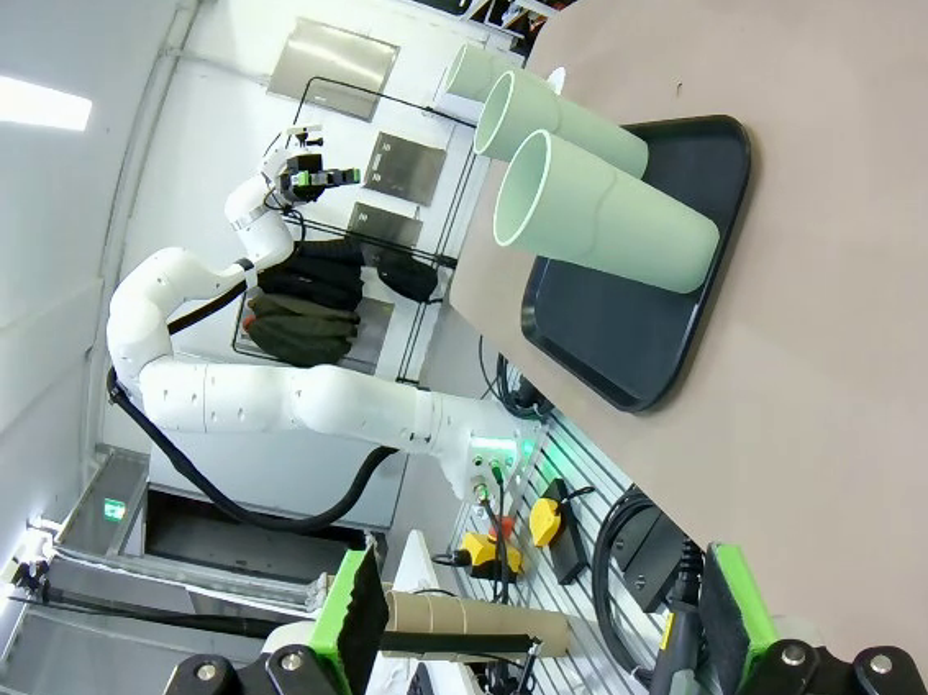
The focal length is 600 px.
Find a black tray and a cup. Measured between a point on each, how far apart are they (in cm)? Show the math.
Black tray: pixel (617, 331), depth ≈ 55.0 cm
Cup: pixel (566, 205), depth ≈ 37.1 cm
Offset across the image ≈ 8.6 cm
Depth offset = 55.0 − 37.1 = 17.9 cm
Distance = √(offset across the image² + depth offset²) = √(8.6² + 17.9²) = 19.9 cm
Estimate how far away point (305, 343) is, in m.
3.981
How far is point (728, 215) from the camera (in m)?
0.416
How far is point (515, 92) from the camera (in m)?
0.479
